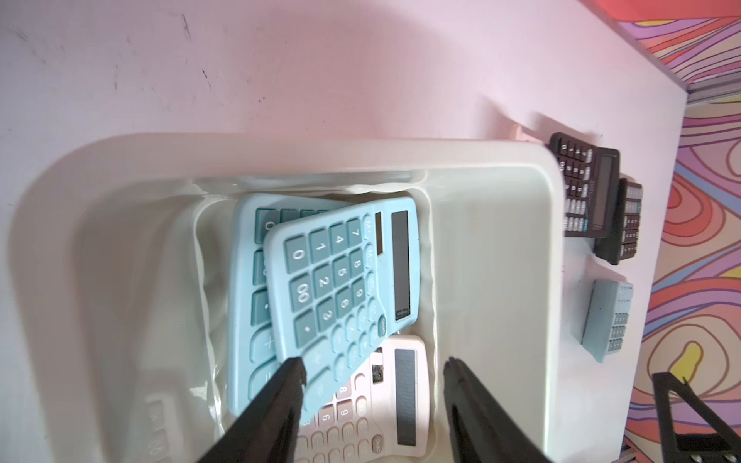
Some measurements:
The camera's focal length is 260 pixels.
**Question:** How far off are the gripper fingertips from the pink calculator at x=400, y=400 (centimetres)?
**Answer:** 19.2 cm

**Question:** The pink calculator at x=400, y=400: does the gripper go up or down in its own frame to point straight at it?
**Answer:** down

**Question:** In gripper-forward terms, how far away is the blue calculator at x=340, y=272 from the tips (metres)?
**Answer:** 0.085 m

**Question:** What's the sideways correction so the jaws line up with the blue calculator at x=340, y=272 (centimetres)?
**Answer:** left 2.2 cm

